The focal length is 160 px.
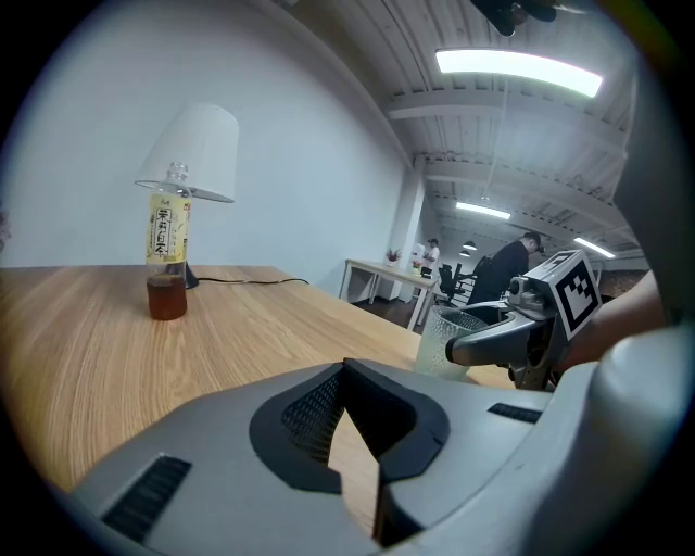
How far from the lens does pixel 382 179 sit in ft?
5.95

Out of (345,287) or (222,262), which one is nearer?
(222,262)

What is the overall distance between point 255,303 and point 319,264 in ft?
3.98

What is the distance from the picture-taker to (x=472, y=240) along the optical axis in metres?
3.93

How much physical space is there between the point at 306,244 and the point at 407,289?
2.17 metres

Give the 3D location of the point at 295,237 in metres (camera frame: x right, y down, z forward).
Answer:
(-0.386, -0.295, 1.212)

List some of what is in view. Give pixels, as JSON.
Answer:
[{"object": "cup", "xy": [447, 339]}]

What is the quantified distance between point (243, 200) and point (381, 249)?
6.112 ft

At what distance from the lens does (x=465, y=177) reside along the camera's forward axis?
1946 mm

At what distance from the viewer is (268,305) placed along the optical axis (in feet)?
0.94

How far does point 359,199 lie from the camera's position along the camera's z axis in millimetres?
1623

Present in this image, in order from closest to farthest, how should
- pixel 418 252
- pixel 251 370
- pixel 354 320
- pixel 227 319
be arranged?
pixel 251 370 → pixel 227 319 → pixel 354 320 → pixel 418 252

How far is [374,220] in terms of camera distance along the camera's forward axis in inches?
76.48

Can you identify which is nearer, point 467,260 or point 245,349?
point 245,349

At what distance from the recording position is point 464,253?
13.256 ft

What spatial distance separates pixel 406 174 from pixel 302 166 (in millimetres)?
1881

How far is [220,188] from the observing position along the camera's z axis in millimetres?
225

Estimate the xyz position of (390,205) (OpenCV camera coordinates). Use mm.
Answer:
(611, -966, 2122)
